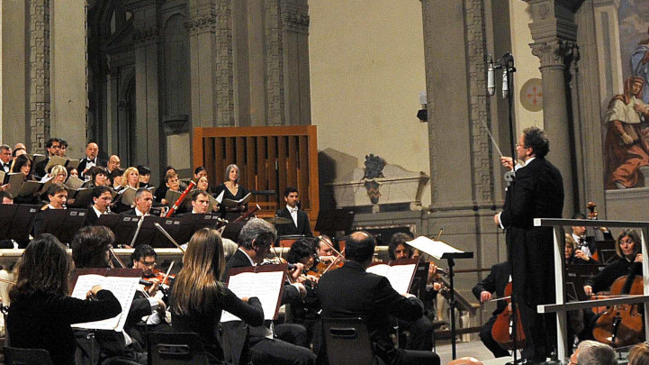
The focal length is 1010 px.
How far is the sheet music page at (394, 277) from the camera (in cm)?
727.0
